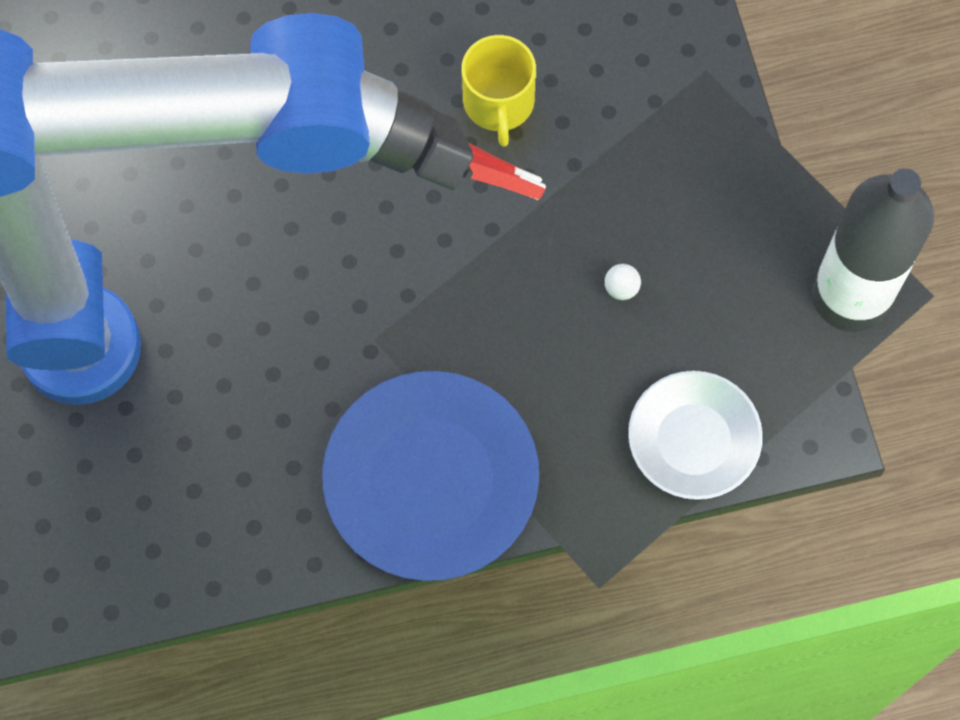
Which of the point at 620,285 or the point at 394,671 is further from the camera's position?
the point at 394,671

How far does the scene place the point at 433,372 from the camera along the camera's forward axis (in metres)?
2.15

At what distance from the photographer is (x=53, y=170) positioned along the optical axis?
225.6 centimetres

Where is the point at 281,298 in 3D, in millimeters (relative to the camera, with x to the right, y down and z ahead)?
(-224, -69, 2203)

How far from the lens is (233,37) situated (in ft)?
7.58

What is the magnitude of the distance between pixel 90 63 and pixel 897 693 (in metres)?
1.24

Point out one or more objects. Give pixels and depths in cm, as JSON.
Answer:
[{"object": "plate", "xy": [430, 475], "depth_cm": 213.0}, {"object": "ball", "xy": [622, 281], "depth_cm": 216.4}]

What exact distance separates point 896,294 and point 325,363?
2.071 ft

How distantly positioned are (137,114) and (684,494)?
0.76 m

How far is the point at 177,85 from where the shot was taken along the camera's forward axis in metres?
1.68

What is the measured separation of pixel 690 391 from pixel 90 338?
0.65 meters

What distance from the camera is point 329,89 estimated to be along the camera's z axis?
1.73 metres

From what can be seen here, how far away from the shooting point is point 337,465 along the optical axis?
83.51 inches

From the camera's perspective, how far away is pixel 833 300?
212.8 centimetres

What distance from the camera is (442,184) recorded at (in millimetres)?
1804

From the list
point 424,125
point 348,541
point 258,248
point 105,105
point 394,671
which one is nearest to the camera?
point 105,105

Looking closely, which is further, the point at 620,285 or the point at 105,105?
the point at 620,285

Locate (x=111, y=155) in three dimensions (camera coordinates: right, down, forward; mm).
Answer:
(-426, -237, 2262)
